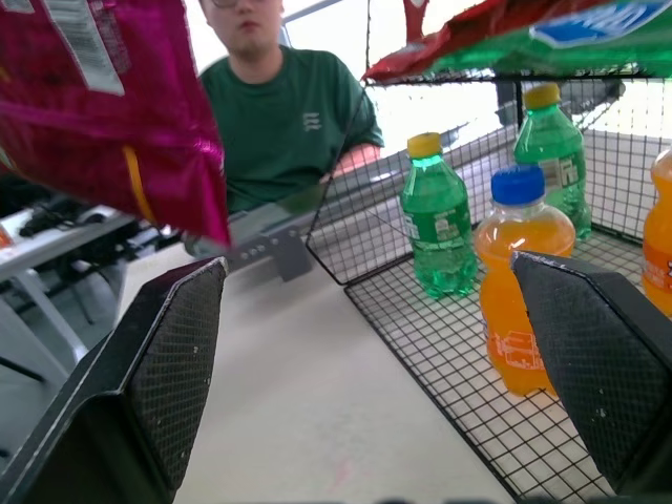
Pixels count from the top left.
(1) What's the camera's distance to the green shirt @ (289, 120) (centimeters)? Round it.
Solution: around 96 cm
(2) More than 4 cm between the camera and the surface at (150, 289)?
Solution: yes
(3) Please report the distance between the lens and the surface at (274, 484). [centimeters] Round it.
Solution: around 28 cm
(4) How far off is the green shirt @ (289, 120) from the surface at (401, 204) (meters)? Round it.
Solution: around 0.66 m
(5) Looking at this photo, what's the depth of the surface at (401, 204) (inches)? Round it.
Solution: around 15 in
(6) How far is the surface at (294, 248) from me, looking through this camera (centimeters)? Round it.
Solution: around 50 cm
